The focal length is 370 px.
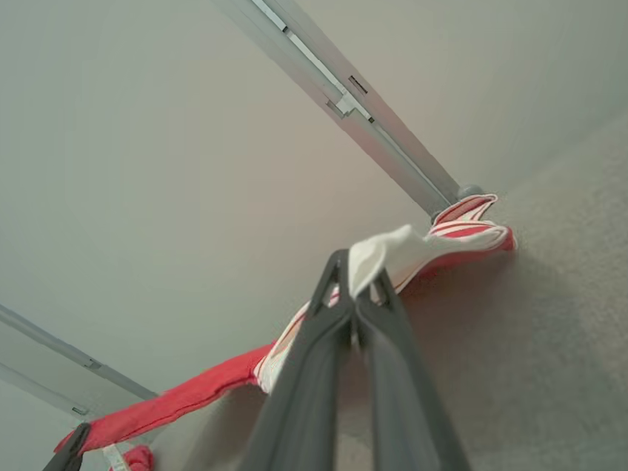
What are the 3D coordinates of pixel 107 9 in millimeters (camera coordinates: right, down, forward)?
(-308, -339, 550)

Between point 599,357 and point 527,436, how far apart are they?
5.0cm

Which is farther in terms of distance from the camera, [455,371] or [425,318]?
[425,318]

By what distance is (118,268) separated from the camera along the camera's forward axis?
33.16 inches

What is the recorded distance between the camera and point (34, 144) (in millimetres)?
700

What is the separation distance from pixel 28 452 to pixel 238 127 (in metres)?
0.90

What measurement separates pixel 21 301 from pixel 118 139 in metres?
0.60

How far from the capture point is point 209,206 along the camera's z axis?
708mm

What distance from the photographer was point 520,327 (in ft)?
0.66

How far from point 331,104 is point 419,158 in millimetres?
167

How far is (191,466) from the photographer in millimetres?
405

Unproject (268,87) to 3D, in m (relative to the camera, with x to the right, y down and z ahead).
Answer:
(-0.070, -0.230, 0.570)

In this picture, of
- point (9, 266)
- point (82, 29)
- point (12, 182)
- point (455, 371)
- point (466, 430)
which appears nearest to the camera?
point (466, 430)

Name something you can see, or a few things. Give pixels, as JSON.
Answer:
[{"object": "white label", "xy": [115, 459]}]

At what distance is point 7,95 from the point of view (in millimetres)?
649

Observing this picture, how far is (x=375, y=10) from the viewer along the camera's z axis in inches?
19.27

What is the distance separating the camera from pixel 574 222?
0.23 metres

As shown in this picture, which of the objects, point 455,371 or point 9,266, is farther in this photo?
point 9,266
